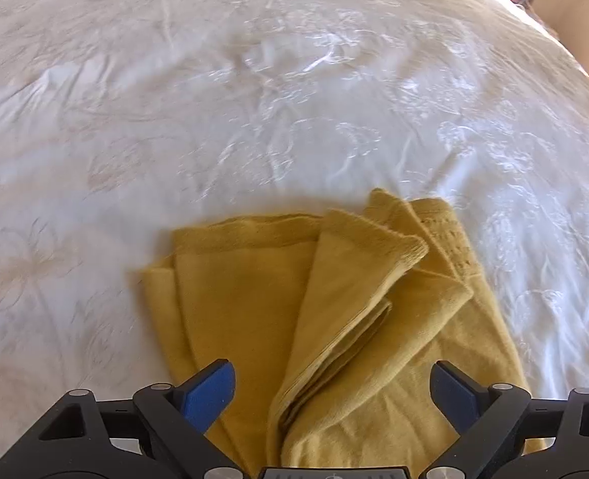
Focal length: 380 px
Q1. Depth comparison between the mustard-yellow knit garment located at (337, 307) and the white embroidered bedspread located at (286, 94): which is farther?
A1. the white embroidered bedspread

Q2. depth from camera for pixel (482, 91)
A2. 441 millimeters

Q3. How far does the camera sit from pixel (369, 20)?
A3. 482 millimeters

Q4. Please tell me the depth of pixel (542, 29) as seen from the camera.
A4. 758 millimeters

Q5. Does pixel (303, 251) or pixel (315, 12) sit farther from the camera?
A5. pixel (315, 12)

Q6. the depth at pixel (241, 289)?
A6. 212 millimeters

